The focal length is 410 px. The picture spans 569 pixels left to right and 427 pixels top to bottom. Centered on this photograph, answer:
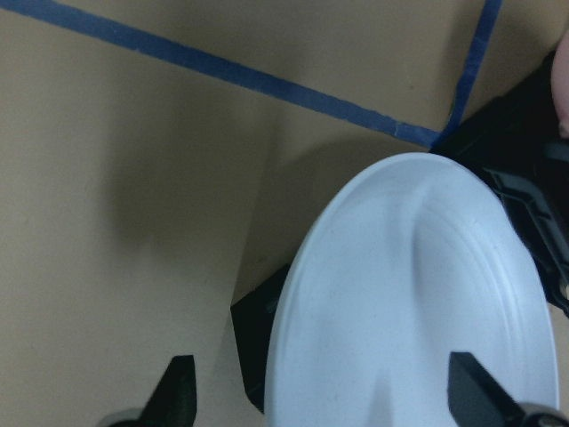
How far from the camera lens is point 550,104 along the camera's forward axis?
0.22 meters

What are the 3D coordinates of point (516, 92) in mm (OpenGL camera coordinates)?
(129, 69, -231)

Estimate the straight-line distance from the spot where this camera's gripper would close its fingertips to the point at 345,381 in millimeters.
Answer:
30

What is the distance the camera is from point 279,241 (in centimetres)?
22.3

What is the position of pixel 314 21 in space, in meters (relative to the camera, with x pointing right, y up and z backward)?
(0.013, 0.095, -0.202)

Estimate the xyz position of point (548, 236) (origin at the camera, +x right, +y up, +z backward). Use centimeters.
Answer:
(12.4, -1.0, -19.4)

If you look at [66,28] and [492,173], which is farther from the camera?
[492,173]

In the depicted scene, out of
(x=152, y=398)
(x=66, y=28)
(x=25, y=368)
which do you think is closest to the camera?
(x=152, y=398)

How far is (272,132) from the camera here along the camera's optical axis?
0.21 metres

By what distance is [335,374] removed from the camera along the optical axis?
0.18m

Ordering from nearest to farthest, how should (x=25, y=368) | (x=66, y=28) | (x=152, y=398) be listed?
(x=152, y=398) < (x=66, y=28) < (x=25, y=368)

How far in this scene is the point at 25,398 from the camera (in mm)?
209

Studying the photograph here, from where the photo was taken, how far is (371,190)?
0.571 ft

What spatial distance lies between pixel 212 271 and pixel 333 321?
7.4 cm

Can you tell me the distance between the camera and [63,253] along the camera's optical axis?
0.652 ft

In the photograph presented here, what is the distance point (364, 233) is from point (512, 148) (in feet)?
0.31

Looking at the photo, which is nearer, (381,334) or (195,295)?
(381,334)

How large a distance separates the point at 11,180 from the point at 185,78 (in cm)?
9.2

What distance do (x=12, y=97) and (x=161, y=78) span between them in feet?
0.21

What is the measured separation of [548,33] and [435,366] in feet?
0.65

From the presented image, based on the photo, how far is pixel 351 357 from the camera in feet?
0.61

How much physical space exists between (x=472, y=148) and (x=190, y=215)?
155 mm

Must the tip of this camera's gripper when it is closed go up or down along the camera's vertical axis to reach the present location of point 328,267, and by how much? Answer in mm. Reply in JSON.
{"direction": "up", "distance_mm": 36}

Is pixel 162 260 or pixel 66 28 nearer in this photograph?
pixel 66 28

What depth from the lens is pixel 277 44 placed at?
20.1cm

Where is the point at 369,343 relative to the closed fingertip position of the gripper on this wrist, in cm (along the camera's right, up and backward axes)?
(2.6, -0.3, -3.2)

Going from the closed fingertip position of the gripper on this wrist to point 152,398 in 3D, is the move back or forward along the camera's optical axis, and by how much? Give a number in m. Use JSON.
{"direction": "back", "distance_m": 0.043}
